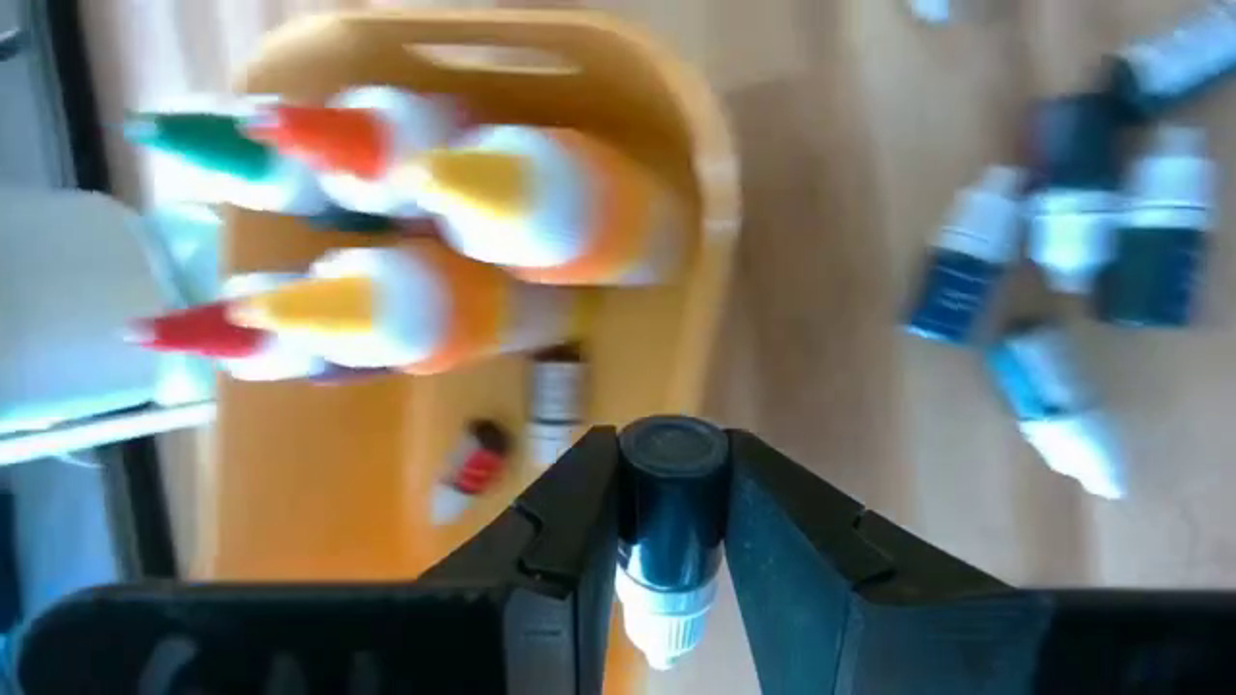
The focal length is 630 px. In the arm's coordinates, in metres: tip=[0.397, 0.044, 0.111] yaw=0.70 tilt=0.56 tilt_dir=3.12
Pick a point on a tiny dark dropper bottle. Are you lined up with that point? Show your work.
Tiny dark dropper bottle: pixel (671, 506)
Where the gripper would land: (680, 461)
Gap right in the picture ≈ 0.005 m
Gap up in the picture ≈ -0.003 m
Picture right, in the arm's axes = (cos(yaw), sin(yaw)) = (cos(0.70), sin(0.70)) = (0.765, 0.644)
Picture up, in the arm's axes = (-sin(yaw), cos(yaw)) = (-0.644, 0.765)
Move = gap right × picture right + gap up × picture up = 0.005 × (0.765, 0.644) + (-0.003) × (-0.644, 0.765) = (0.006, 0.001) m
Goal = tip + move = (0.397, 0.044) + (0.006, 0.001) = (0.403, 0.045) m
Length of the move = √(0.006² + 0.001²) = 0.006 m
Lined up (within 0.02 m)? 0.006 < 0.02, so yes
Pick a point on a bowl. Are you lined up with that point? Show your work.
Bowl: pixel (705, 176)
Where the gripper would land: (680, 461)
Gap right in the picture ≈ -0.002 m
Gap up in the picture ≈ 0.057 m
Picture right, in the arm's axes = (cos(yaw), sin(yaw)) = (cos(0.70), sin(0.70)) = (0.765, 0.644)
Picture up, in the arm's axes = (-sin(yaw), cos(yaw)) = (-0.644, 0.765)
Move = gap right × picture right + gap up × picture up = -0.002 × (0.765, 0.644) + 0.057 × (-0.644, 0.765) = (-0.038, 0.042) m
Goal = tip + move = (0.397, 0.044) + (-0.038, 0.042) = (0.359, 0.086) m
Length of the move = √((-0.038)² + 0.042²) = 0.057 m
Lined up (within 0.02 m)? 0.057 ≥ 0.02, so no
